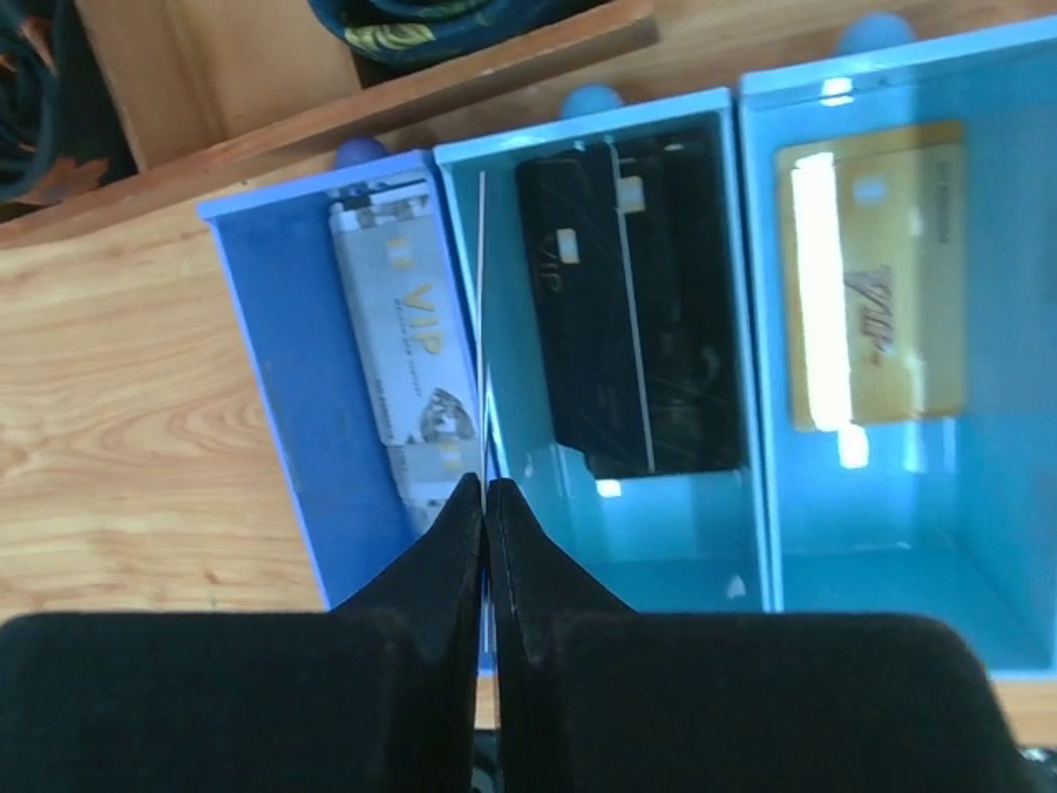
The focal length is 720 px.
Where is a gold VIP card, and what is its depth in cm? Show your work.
Position in the image: (870, 186)
Endpoints: (868, 135), (886, 421)
Size in pixels = √((886 - 868)² + (421 - 135)²) = 287 px
Actual size ≈ 9.4 cm
Depth = focal length × actual size / size in pixels = 720 × 9.4 / 287 = 23.6 cm
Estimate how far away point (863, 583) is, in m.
0.25
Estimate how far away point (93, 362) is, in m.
0.34
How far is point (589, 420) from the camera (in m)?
0.25
